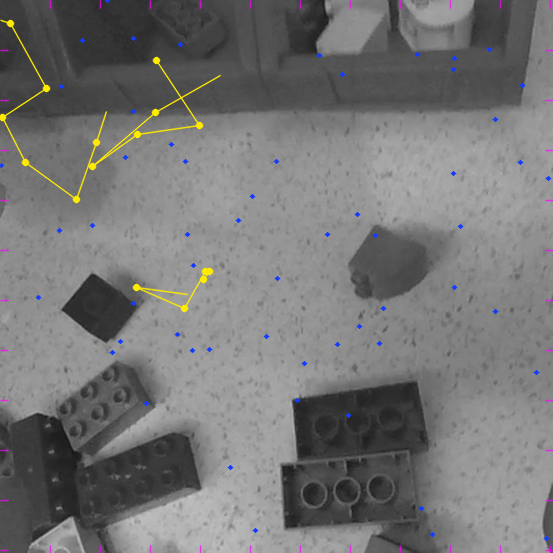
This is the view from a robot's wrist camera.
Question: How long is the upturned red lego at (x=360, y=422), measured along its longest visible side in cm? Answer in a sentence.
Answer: Measured along its longest side, the upturned red lego at (x=360, y=422) is about 6.3 cm.

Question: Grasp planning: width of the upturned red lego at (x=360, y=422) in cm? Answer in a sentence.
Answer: The span of the upturned red lego at (x=360, y=422) from edge to edge is 3.0 cm.

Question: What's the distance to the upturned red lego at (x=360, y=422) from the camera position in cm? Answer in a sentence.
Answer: Along the camera's viewing axis, the upturned red lego at (x=360, y=422) is 26.5 cm out.

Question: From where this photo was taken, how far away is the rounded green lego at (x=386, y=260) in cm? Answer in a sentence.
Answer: The distance from the camera to the rounded green lego at (x=386, y=260) is 28.2 cm.

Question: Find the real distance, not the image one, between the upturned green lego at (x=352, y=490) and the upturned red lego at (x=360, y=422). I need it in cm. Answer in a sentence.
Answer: The upturned red lego at (x=360, y=422) lies at a distance from the upturned green lego at (x=352, y=490) of about 3.3 cm.

